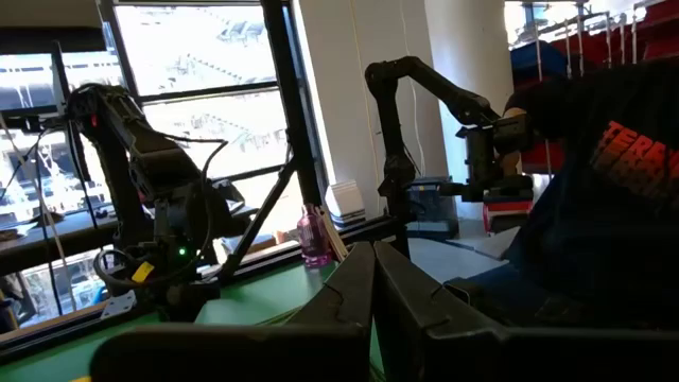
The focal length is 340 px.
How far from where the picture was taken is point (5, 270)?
84.7cm

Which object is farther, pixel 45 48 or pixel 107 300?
pixel 45 48

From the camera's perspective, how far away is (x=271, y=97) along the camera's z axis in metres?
3.504

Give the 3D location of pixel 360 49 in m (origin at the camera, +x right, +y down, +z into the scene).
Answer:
(0.181, -1.491, 3.526)

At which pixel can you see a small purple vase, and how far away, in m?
(311,236), 0.748 m

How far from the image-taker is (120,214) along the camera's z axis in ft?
2.011

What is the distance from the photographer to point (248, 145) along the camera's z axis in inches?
136.49

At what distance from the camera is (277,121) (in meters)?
3.558

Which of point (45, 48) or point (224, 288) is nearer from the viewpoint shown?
point (224, 288)

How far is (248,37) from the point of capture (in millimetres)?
3343

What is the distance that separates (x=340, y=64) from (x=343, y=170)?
1076 mm

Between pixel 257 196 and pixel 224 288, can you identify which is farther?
pixel 257 196

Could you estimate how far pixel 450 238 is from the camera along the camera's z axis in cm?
347.6

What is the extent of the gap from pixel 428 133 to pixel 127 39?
3.044m

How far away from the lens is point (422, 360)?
5.7 centimetres

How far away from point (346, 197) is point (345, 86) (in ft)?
3.788

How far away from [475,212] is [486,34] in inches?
67.68

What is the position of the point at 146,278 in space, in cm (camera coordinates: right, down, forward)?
(-25.5, 11.0, 44.5)
